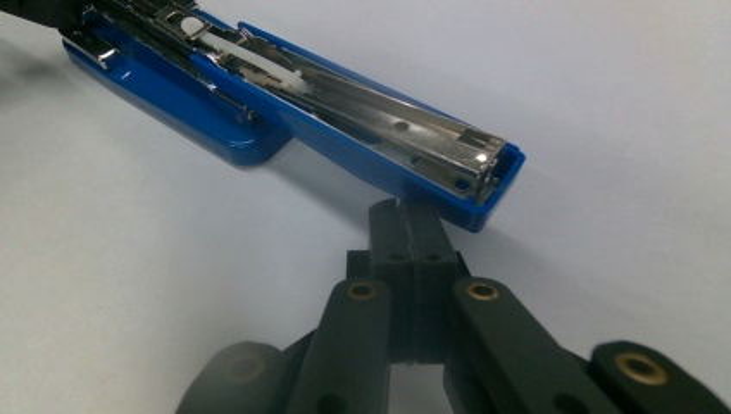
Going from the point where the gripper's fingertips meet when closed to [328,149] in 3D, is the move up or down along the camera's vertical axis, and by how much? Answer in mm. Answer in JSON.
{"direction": "up", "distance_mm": 24}

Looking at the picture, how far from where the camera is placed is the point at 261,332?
0.113 metres

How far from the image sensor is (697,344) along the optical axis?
0.105m

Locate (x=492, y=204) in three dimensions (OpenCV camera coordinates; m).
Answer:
(0.032, 0.000, 0.095)

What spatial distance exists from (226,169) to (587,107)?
5.75 inches

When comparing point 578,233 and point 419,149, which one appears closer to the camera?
point 419,149

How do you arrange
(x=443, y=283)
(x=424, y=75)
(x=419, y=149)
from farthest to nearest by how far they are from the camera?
(x=424, y=75) → (x=419, y=149) → (x=443, y=283)

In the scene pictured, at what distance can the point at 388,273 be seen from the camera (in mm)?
74

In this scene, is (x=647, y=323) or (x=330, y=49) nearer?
(x=647, y=323)

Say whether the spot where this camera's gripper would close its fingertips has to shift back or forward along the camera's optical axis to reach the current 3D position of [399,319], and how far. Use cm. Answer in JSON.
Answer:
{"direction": "back", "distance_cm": 3.9}

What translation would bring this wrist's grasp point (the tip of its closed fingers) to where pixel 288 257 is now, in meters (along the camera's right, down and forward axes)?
(-0.034, 0.011, 0.012)

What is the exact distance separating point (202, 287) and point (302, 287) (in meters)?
0.033

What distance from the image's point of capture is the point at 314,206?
13.4 centimetres

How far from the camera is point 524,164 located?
13.9 cm

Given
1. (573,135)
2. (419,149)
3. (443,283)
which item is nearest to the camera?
(443,283)

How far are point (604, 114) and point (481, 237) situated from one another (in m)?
0.078

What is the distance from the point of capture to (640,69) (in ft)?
0.528

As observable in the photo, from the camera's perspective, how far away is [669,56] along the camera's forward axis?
0.540 ft

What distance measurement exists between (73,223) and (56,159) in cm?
3.5

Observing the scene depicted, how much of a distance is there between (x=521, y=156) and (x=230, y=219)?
9.7 cm

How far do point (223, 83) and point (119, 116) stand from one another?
0.212ft

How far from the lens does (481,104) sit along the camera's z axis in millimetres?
155

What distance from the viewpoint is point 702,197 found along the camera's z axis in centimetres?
12.8

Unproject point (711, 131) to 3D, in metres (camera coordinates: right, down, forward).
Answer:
(0.132, -0.028, 0.142)

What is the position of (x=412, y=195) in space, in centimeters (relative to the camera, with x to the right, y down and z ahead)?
(1.1, -0.3, 8.9)

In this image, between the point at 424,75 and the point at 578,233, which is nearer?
the point at 578,233

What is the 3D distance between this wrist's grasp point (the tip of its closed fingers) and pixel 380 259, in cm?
3.8
